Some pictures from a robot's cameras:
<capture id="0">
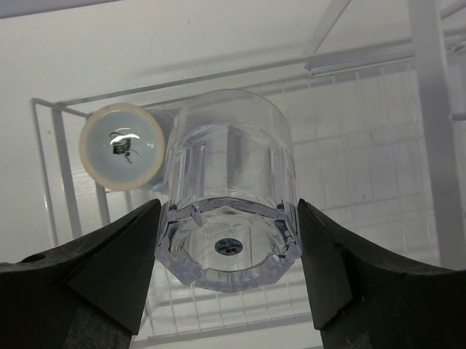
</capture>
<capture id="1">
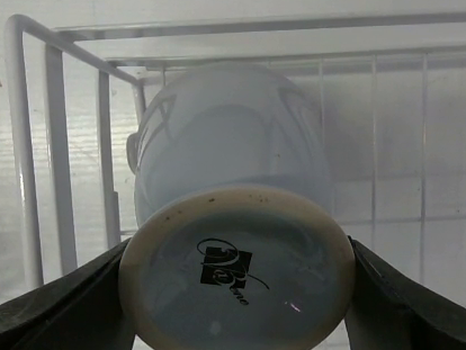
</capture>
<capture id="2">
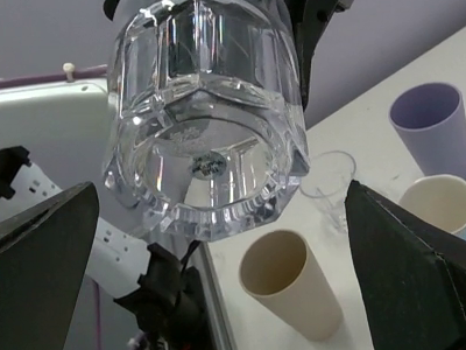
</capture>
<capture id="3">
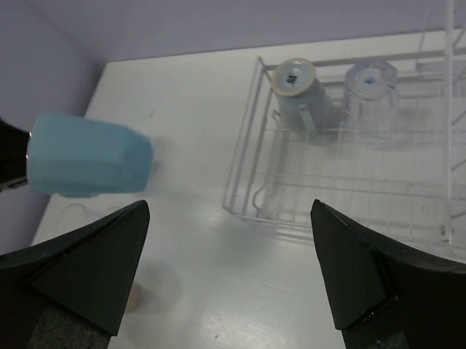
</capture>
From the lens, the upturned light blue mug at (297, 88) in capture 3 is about 40.7 cm away.
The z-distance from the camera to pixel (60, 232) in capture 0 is 35.9 cm.
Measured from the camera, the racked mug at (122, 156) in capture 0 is 21.9 cm away.
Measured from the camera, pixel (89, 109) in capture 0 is 34.6 cm away.
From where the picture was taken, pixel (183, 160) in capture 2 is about 14.7 cm away.
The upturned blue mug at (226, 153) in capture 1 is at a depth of 13.7 cm.
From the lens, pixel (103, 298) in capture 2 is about 84.4 cm away.
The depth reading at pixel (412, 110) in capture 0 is 34.1 cm.
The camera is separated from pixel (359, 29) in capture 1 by 25.6 cm.
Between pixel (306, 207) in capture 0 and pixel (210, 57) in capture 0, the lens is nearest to pixel (306, 207) in capture 0.
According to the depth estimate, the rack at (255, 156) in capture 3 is 55.3 cm from the camera.
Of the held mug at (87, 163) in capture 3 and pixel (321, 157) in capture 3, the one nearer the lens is the held mug at (87, 163) in capture 3.
